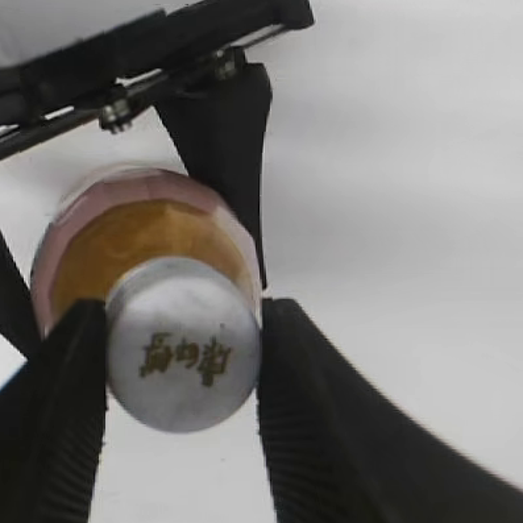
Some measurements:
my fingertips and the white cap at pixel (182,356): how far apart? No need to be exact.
About 1 cm
